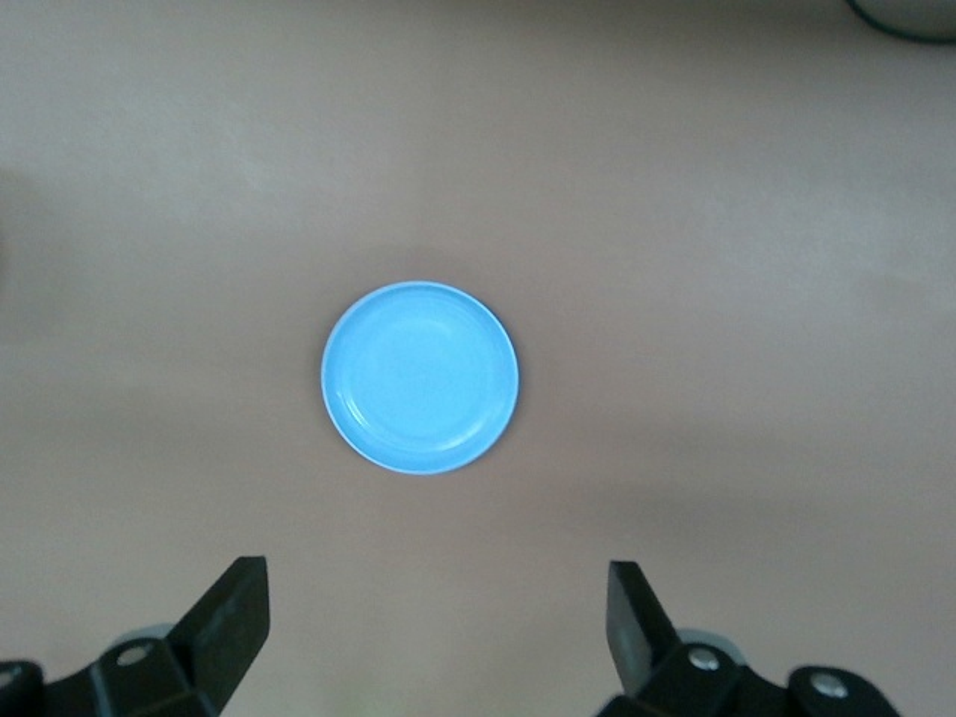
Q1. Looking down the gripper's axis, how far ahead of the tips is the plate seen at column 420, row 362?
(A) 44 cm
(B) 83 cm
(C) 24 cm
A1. A

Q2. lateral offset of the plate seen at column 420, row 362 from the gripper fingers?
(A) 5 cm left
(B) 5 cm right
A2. A

